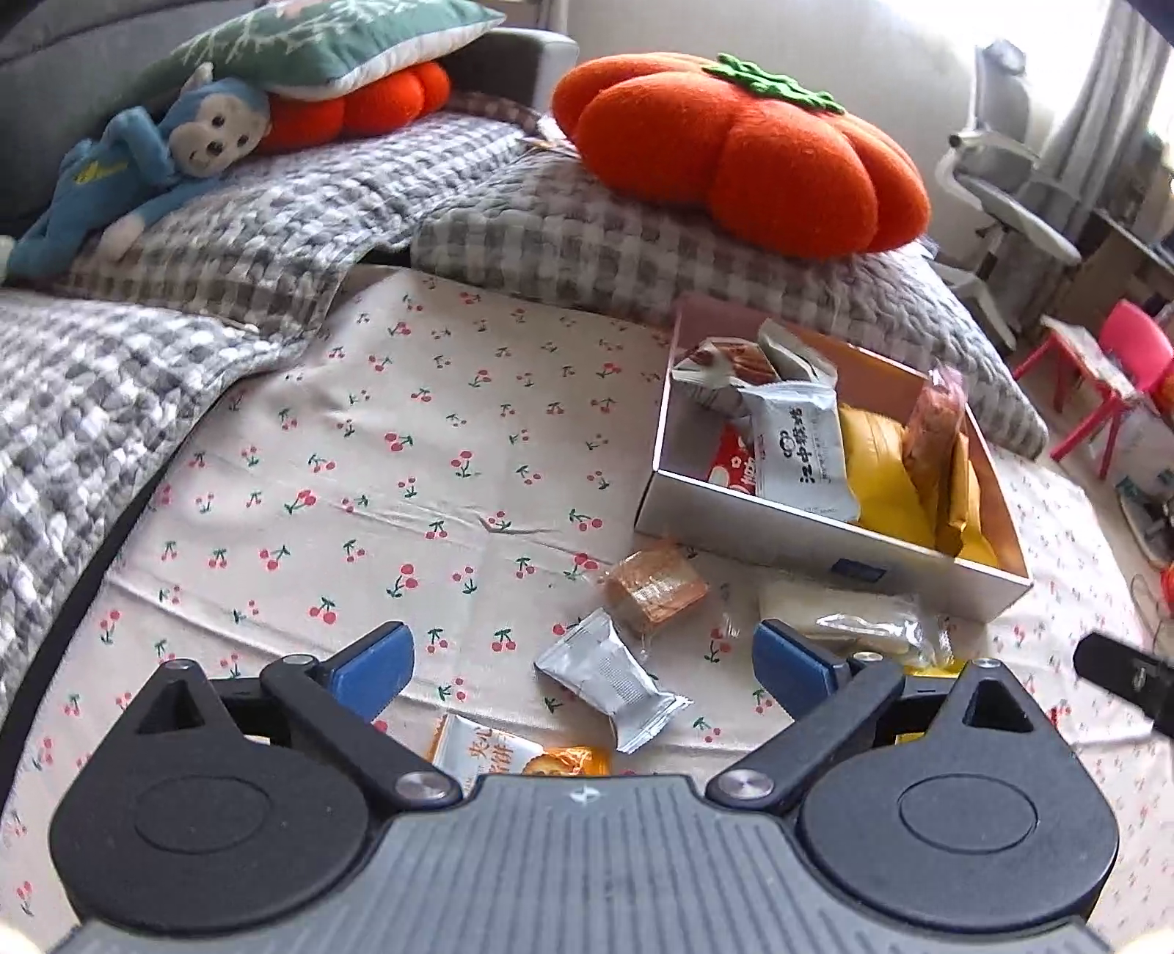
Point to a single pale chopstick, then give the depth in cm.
There isn't a single pale chopstick in this view.
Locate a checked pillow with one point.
(573, 244)
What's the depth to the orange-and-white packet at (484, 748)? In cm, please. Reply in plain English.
It's 19.0 cm away.
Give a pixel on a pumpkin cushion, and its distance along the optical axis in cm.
(742, 155), 32.2 cm
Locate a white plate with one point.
I don't see any white plate in this image.
